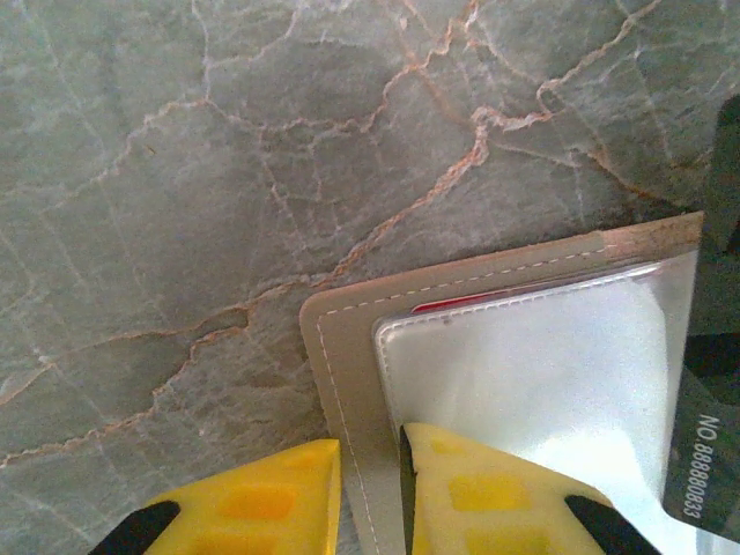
Q: If this picture were rotated 180 degrees, would the dark credit card at (708, 439) end up to the left or right of the thin red strip at (449, 304)?
a: right b: left
A: b
Q: If a divider were set up midway between the thin red strip at (449, 304) and the dark credit card at (708, 439), which compartment would the thin red strip at (449, 304) end up in, from the camera's view: left or right?
a: right b: left
A: b
Q: In a coordinate system for this image where y increases upward, would the thin red strip at (449, 304) get a lower y value than the dark credit card at (708, 439)?
a: yes b: no
A: b
